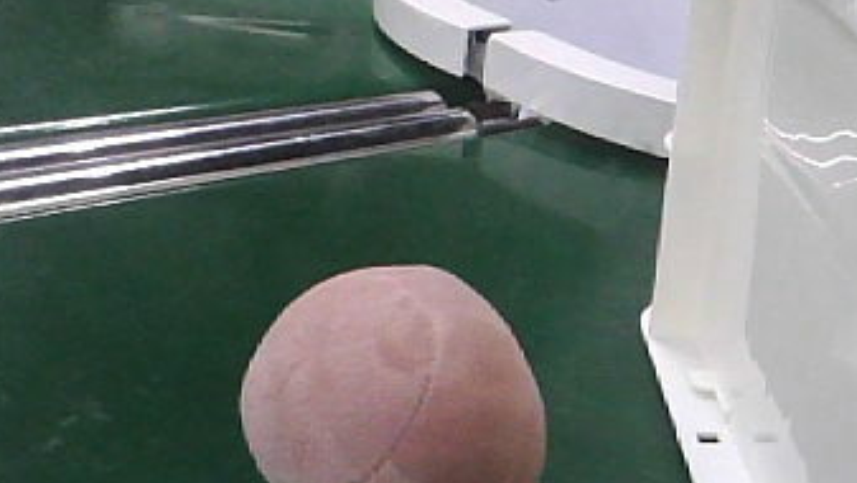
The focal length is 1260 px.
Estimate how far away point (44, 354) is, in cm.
44.0
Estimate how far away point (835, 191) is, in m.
0.329
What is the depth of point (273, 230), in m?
0.544
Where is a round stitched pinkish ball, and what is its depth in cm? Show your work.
Pixel: (390, 392)
Opposite edges: (261, 468), (520, 351)
Size in the image = √((520 - 261)² + (468 - 351)²) = 284 px
True size ≈ 7.7 cm
Distance = focal length × true size / size in the image = 1260 × 7.7 / 284 = 34.2 cm
